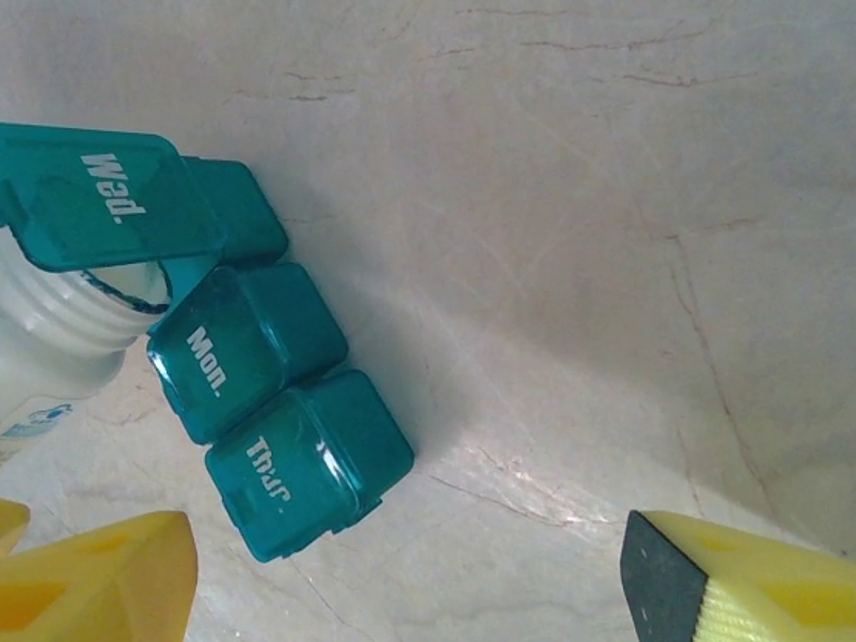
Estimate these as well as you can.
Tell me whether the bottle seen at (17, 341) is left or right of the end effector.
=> Left.
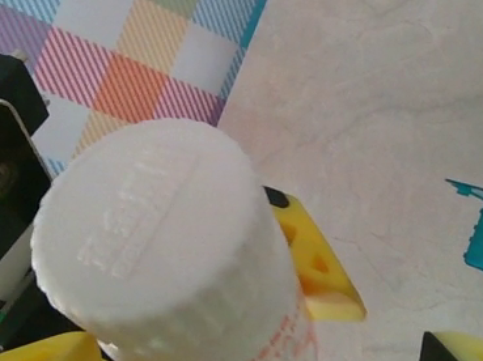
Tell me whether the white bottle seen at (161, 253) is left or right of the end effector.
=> Left.
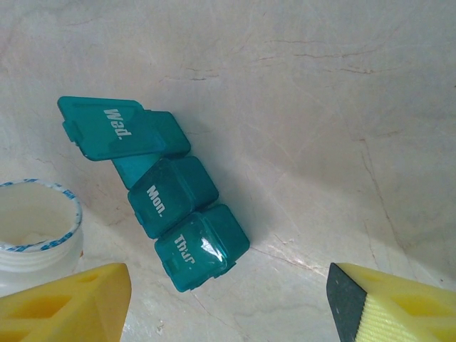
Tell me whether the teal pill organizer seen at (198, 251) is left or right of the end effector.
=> Left.
